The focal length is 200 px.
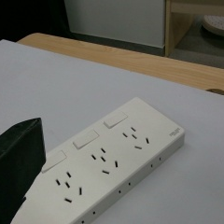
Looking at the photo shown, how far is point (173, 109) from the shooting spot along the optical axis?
0.286 meters

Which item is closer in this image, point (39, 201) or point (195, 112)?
point (39, 201)

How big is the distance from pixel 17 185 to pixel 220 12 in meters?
1.449

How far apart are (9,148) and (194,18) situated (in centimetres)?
209.4

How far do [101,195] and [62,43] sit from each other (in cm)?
45.1

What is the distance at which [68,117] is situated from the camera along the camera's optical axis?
1.002 ft

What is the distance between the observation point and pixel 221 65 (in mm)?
1348

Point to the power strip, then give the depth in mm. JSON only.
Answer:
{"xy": [107, 163], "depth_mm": 212}

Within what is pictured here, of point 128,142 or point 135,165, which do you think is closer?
point 135,165

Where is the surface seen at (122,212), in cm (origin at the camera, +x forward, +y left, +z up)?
(19.9, -1.1, -9.9)

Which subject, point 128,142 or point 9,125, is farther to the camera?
point 9,125

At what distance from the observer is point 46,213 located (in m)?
0.186

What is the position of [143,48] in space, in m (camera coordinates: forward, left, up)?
(1.571, -0.245, 0.498)

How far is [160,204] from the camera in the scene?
19.8 cm

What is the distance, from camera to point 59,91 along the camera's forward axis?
1.162 feet

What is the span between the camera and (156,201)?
201 mm

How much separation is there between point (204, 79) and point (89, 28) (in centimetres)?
156.9

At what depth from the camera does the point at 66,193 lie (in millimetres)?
196
